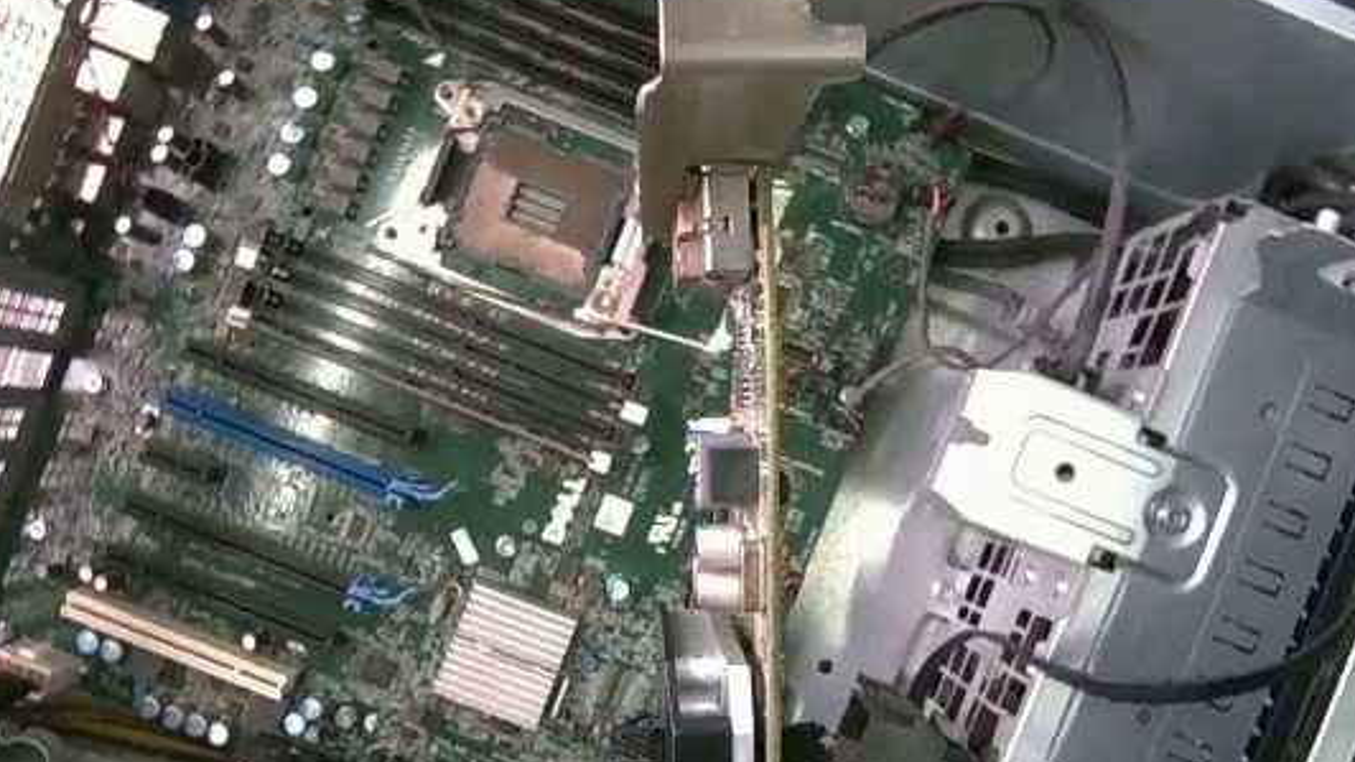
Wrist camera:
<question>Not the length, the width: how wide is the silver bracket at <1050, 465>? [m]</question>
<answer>0.047</answer>
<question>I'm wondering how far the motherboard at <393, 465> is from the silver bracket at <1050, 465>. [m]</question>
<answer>0.228</answer>
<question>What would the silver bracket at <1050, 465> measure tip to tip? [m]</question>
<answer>0.086</answer>
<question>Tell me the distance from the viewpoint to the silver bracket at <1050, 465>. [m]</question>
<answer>0.298</answer>
